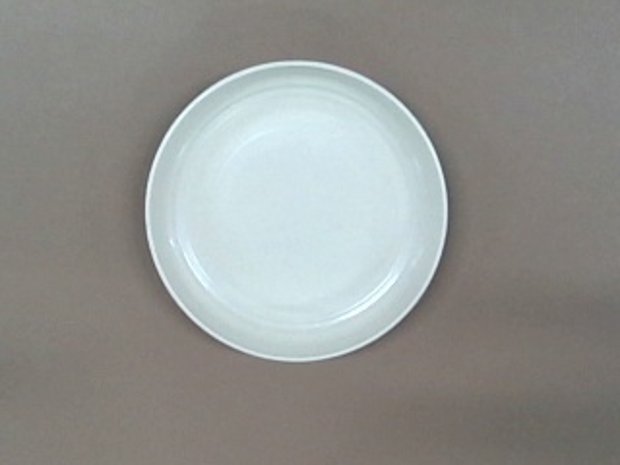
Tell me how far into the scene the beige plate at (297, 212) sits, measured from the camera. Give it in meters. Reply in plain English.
The camera is separated from the beige plate at (297, 212) by 0.515 meters.
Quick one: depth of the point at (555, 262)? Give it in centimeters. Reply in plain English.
The z-distance from the camera to the point at (555, 262) is 52.2 centimeters.
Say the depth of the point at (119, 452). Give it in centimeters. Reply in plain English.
The range from the camera to the point at (119, 452) is 55.1 centimeters.
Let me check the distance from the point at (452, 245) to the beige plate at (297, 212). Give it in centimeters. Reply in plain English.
Measured in 3D, the distance from the point at (452, 245) to the beige plate at (297, 212) is 10.9 centimeters.
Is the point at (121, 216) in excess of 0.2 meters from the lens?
yes
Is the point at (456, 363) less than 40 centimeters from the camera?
no
